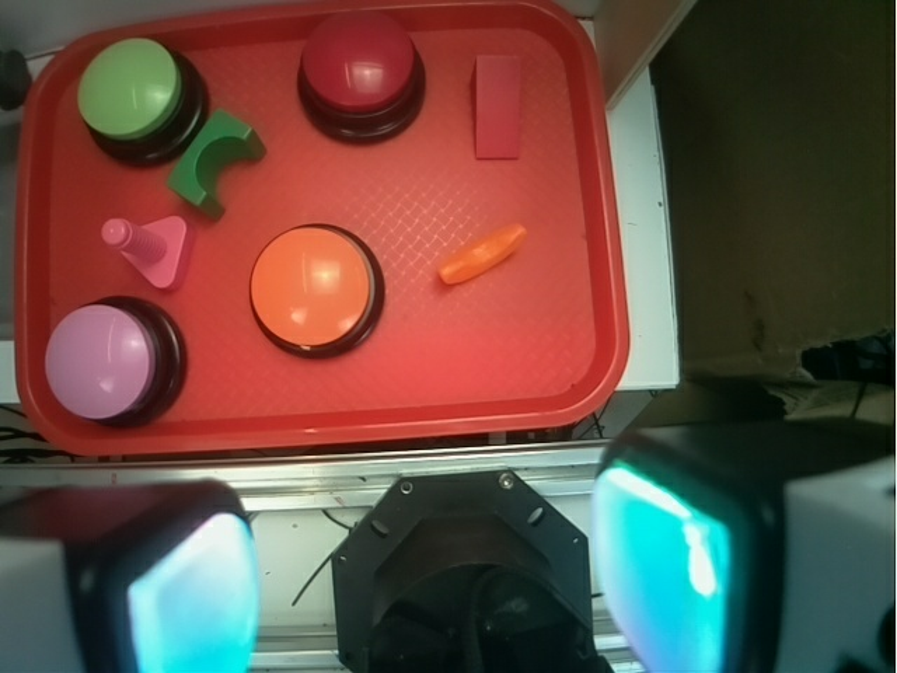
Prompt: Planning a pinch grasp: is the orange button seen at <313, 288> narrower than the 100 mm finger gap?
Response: yes

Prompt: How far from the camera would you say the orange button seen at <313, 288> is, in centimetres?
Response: 28.2

